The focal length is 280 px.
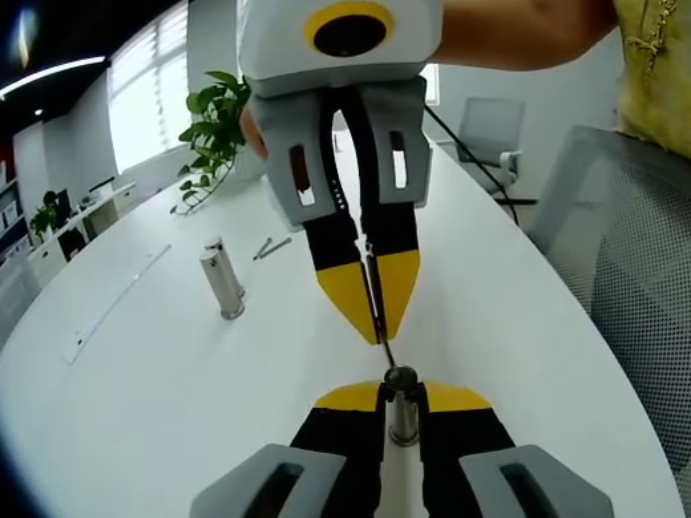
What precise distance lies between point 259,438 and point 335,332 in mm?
103

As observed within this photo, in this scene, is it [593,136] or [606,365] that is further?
[593,136]

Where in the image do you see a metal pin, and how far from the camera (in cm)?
(404, 417), 11.9 cm

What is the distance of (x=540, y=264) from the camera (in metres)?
0.24

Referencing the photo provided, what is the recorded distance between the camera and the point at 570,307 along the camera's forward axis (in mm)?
182

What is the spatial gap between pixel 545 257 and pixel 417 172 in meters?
0.26

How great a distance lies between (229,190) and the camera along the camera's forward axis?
0.72m

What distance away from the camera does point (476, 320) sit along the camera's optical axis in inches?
7.80

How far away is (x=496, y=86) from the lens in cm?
169.1

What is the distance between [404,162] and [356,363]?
5.37 inches

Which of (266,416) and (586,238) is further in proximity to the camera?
(586,238)

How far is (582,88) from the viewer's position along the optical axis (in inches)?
55.23

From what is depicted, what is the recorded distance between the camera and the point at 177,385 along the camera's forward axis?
0.605 ft

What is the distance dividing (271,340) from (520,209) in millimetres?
2419

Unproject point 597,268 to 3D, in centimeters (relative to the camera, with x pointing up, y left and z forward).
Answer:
(-1.0, -24.4, 19.3)

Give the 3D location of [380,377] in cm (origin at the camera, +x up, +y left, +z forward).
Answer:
(-7.9, -2.1, 17.3)

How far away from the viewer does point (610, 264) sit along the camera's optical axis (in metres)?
0.18
